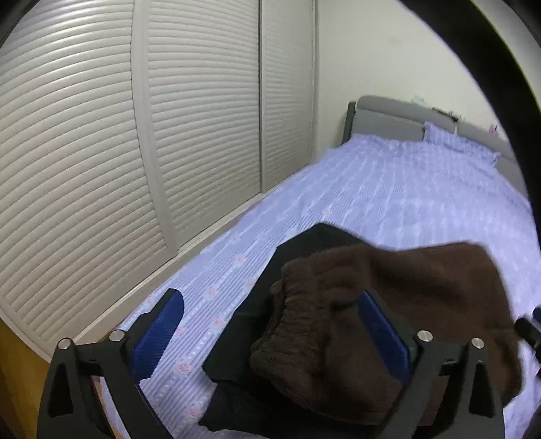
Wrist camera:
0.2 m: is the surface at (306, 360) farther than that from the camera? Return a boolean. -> False
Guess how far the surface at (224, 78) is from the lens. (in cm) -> Around 93.7 cm
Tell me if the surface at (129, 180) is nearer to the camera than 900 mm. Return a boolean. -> True
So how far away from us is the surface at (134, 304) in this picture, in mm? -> Around 794 mm
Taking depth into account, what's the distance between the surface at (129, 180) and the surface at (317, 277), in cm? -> Around 80.6 cm
